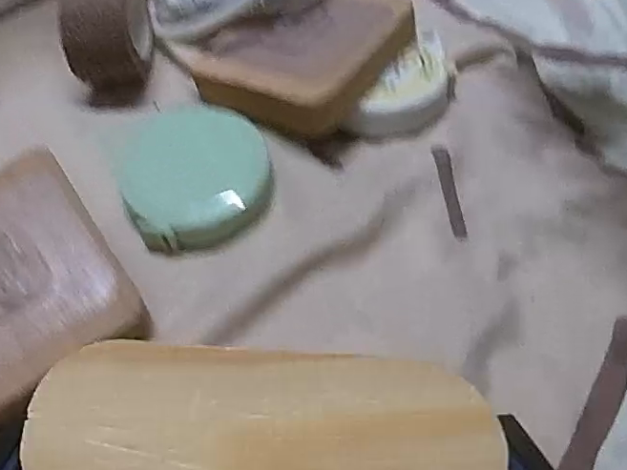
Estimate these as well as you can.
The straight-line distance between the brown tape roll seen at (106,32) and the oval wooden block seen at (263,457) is 16.0 cm.
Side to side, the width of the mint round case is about 4.9 cm.
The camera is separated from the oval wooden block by 8.9 cm.
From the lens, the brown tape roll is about 19.0 cm away.
